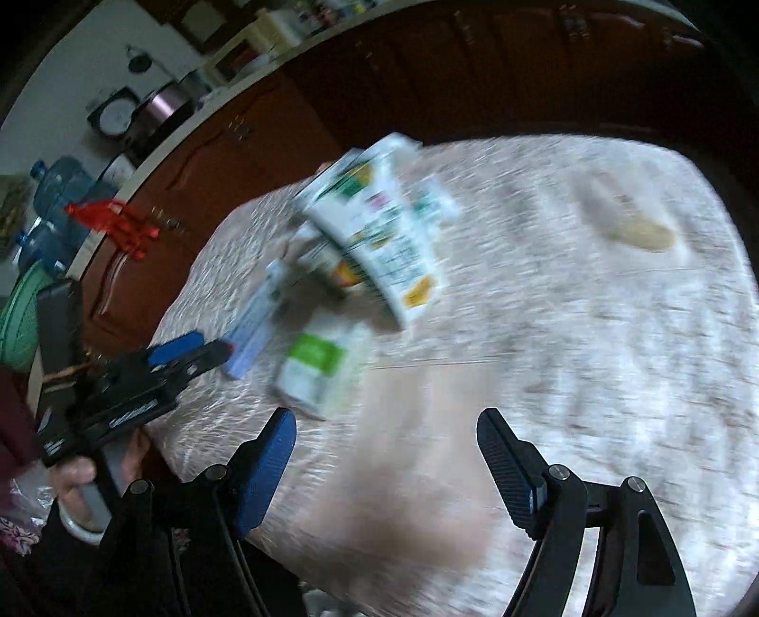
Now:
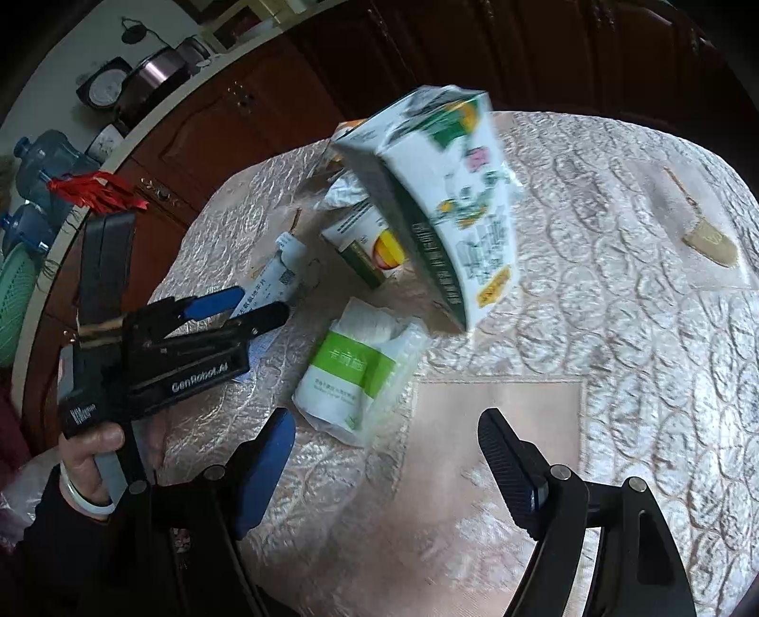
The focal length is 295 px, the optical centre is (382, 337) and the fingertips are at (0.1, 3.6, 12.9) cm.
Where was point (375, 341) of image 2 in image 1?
[333, 338]
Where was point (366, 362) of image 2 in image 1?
[325, 353]
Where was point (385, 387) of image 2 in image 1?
[340, 372]
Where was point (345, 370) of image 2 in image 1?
[311, 360]
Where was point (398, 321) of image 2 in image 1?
[351, 323]
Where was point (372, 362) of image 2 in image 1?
[329, 353]
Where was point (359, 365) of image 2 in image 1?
[321, 356]
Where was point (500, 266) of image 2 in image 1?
[420, 275]
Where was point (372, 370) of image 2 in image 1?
[329, 359]
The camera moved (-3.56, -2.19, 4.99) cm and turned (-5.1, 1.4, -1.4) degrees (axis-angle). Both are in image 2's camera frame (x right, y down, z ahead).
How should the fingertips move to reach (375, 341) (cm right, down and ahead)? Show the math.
Match in image 1: (333, 338)
Lens distortion: small
With the camera's turn undone = (333, 338) rotated by (5.1, -1.4, 1.4) degrees = (326, 310)
Parallax in x = 326 − 375 = -49 px
Pixels from centre = 326 − 382 = -56 px
Depth = (focal length × move right − pixels from centre × move ahead) / parallax = (295 × (-3.56) − (-56) × 4.99) / (-49) = (-1050.2 − (-279.44)) / (-49) = -770.76 / (-49) = 15.7 cm
Right of the camera = (x − centre x) × depth / focal length = (375 − 382) × 15.7 / 295 = -0.4 cm
Down from the camera = (y − centre y) × depth / focal length = (341 − 337) × 15.7 / 295 = 0.2 cm
From the fingertips = (right, down, depth) − fingertips = (-0.4, 0.2, 15.7) − (0.1, 3.6, 12.9) = (-0.5, -3.4, 2.8) cm
Between the fingers? no
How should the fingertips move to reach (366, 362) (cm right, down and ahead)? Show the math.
Match in image 1: (325, 353)
Lens distortion: small
With the camera's turn undone = (325, 353) rotated by (5.1, -1.4, 1.4) degrees = (317, 325)
Parallax in x = 317 − 366 = -49 px
Pixels from centre = 317 − 382 = -65 px
Depth = (focal length × move right − pixels from centre × move ahead) / parallax = (295 × (-3.56) − (-65) × 4.99) / (-49) = (-1050.2 − (-324.35)) / (-49) = -725.85 / (-49) = 14.8 cm
Right of the camera = (x − centre x) × depth / focal length = (366 − 382) × 14.8 / 295 = -0.8 cm
Down from the camera = (y − centre y) × depth / focal length = (362 − 337) × 14.8 / 295 = 1.3 cm
From the fingertips = (right, down, depth) − fingertips = (-0.8, 1.3, 14.8) − (0.1, 3.6, 12.9) = (-0.9, -2.3, 1.9) cm
Between the fingers? no
